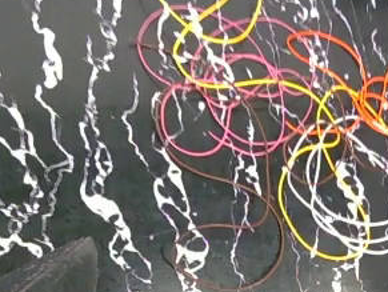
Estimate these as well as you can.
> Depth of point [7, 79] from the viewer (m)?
That's 0.422 m.
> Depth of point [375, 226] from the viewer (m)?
That's 0.443 m.
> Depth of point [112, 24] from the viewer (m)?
That's 0.463 m.
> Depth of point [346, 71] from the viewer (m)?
That's 0.507 m.
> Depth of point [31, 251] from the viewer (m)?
That's 0.377 m.
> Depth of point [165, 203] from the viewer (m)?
That's 0.413 m.
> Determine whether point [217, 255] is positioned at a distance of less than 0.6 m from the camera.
yep
